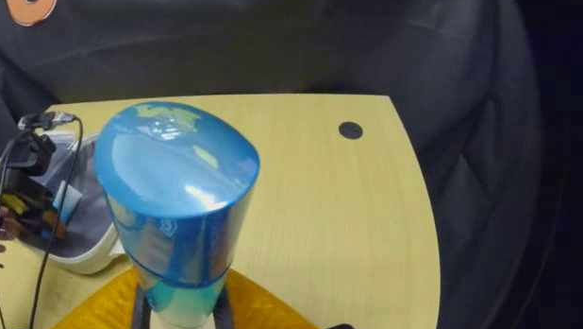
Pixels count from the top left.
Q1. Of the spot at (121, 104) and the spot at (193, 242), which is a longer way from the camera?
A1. The spot at (121, 104) is further.

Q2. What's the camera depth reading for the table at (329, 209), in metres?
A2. The depth is 0.514 m.

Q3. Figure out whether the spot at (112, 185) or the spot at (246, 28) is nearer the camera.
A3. I'd say the spot at (112, 185).

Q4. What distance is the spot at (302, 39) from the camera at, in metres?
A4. 0.681 m from the camera.

